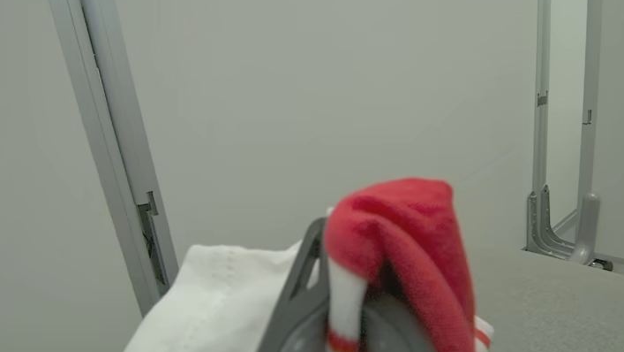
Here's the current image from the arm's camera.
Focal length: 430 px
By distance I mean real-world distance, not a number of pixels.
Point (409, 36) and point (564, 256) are 0.706 metres apart.
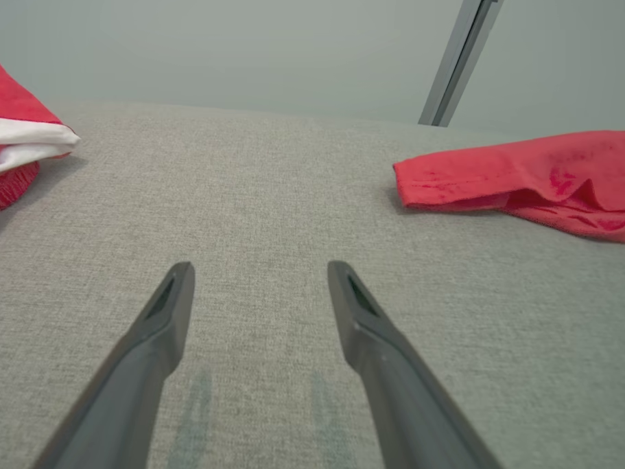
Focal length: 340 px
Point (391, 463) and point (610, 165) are 0.293 metres apart.
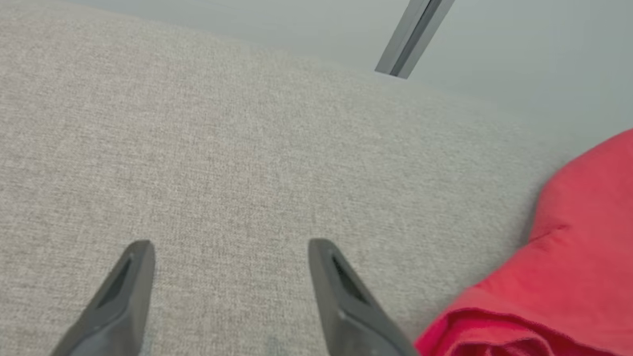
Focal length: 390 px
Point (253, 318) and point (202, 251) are 0.033 metres apart.
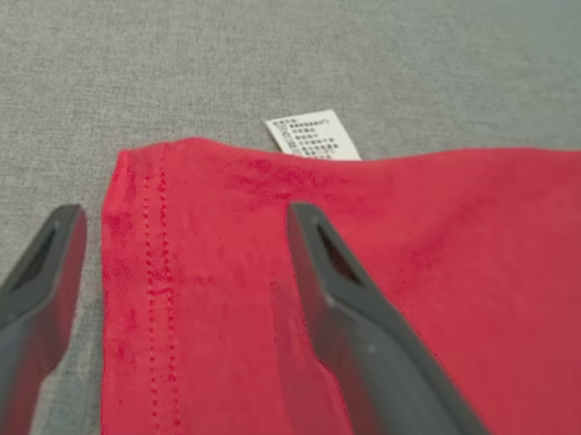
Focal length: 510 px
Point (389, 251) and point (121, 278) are 0.073 metres apart.
